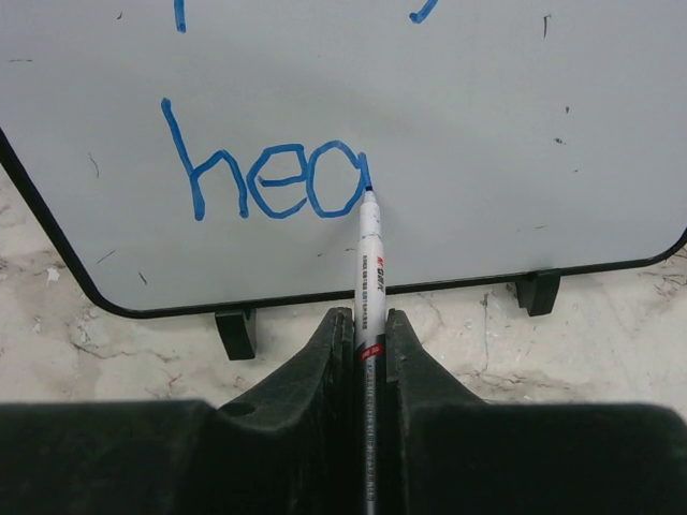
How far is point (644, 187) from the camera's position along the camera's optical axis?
20.0 cm

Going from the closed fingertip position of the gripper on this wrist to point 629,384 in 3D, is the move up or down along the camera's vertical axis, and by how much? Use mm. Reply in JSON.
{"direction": "down", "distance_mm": 54}

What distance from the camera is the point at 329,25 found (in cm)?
14.9

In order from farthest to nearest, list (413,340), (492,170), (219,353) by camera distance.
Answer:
1. (219,353)
2. (492,170)
3. (413,340)

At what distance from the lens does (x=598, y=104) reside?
172 millimetres

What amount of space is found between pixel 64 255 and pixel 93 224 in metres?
0.023

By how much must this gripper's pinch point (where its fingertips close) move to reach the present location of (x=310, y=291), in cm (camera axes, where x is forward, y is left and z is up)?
(8.3, 2.5, 0.4)

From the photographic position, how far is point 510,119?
0.175 metres

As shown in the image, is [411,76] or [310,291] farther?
[310,291]

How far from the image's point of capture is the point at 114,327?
0.253m

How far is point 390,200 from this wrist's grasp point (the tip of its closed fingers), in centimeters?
6.8

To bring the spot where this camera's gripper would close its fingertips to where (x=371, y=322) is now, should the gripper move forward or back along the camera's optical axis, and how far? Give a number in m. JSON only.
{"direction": "back", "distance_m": 0.028}

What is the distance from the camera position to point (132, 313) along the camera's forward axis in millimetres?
232

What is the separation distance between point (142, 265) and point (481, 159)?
15.4cm

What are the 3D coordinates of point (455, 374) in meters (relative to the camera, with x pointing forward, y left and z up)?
(0.252, -0.062, -0.065)

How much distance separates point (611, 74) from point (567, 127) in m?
0.024

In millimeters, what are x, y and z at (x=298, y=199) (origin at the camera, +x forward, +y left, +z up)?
(196, 18, 24)

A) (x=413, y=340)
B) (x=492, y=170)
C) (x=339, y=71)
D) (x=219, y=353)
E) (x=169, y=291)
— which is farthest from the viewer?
(x=219, y=353)

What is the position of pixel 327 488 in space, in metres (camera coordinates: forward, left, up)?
(0.061, 0.002, -0.030)

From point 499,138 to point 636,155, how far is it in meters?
0.064

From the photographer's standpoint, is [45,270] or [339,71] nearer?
[339,71]

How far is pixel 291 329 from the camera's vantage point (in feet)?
0.836

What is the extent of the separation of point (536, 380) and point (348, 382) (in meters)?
0.202

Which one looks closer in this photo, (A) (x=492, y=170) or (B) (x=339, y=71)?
(B) (x=339, y=71)

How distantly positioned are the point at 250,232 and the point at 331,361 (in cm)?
12.2

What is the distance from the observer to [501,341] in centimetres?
25.6

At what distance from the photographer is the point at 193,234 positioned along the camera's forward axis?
205 millimetres
